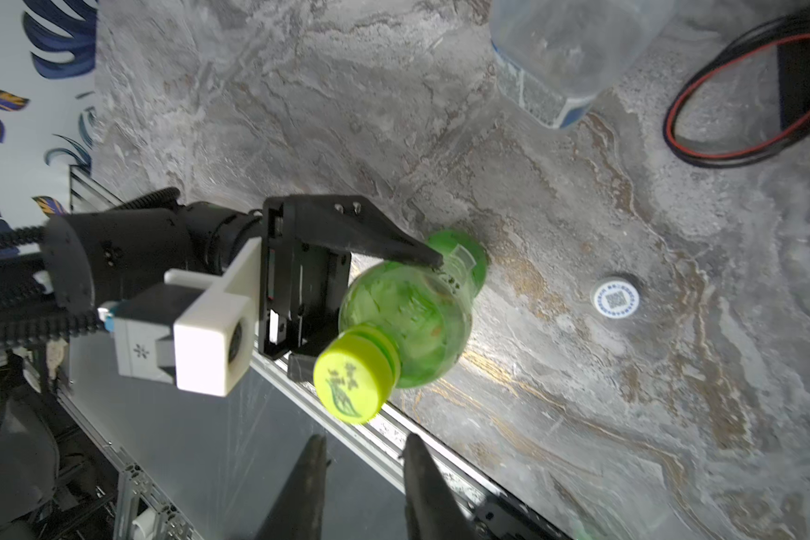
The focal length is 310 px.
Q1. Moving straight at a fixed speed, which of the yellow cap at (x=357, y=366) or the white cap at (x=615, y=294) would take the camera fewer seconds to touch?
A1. The yellow cap.

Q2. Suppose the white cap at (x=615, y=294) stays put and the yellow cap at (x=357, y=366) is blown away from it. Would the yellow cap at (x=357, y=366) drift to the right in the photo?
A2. No.

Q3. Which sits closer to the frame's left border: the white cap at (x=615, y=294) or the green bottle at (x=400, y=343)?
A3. The green bottle.

